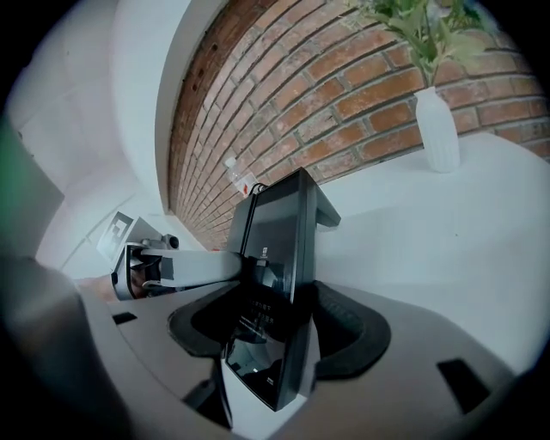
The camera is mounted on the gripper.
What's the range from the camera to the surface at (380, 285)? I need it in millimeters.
138 millimeters.
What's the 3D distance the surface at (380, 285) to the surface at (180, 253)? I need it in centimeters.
23.9 centimeters.
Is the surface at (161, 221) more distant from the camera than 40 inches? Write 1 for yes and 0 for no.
1
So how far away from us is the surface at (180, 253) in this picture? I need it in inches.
3.9 inches.
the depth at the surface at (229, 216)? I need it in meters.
0.882 meters.
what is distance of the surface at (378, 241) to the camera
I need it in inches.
6.9 inches.
